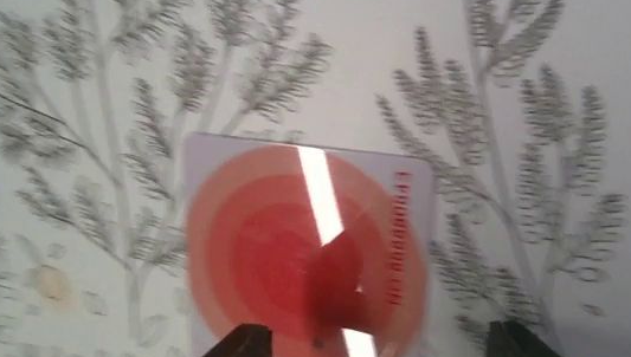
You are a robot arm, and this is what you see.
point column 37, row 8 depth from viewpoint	0.12 metres.
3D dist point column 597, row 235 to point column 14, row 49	0.13 metres.
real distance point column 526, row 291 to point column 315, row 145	0.05 metres.
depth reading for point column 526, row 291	0.09 metres.
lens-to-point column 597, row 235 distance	0.08 metres.
